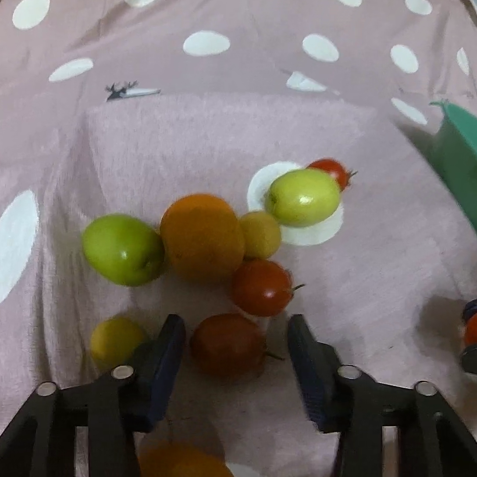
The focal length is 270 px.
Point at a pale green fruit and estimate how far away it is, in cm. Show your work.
Location: (303, 197)
Opposite edges: (298, 169), (307, 227)
Apparent size = √((307 - 298)² + (227 - 169)²) = 59 px
Actual size ≈ 3.5 cm
Depth = focal length · actual size / apparent size = 270 · 3.5 / 59 = 16.0 cm
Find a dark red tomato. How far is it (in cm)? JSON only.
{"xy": [227, 343], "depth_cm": 10.3}
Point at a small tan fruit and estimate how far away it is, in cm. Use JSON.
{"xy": [261, 234], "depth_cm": 13.7}
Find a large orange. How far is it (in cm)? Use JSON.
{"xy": [201, 236], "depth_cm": 11.2}
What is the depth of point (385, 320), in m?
0.137
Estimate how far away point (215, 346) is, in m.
0.102
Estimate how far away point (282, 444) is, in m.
0.100
